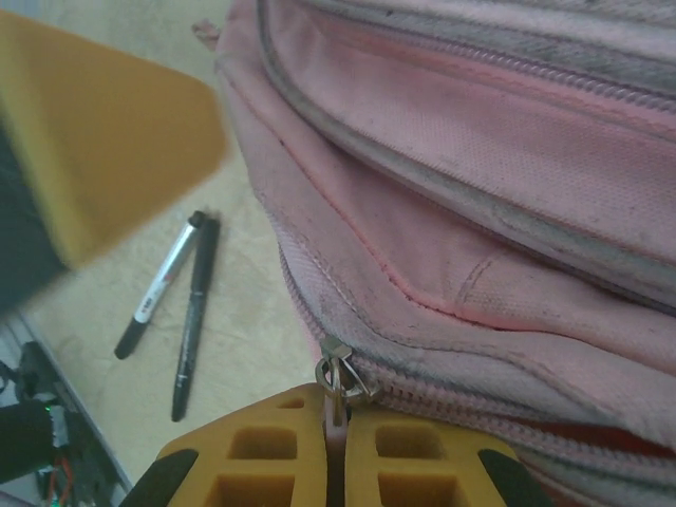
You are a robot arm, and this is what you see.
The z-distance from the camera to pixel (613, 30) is 8.6 cm.
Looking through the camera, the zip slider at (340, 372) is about 8.2 cm away.
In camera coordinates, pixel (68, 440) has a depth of 37.2 cm.
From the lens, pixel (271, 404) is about 7.9 cm away.
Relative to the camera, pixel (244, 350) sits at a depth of 24.7 cm.
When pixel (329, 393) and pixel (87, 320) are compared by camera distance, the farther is pixel (87, 320).
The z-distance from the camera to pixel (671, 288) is 8.4 cm.
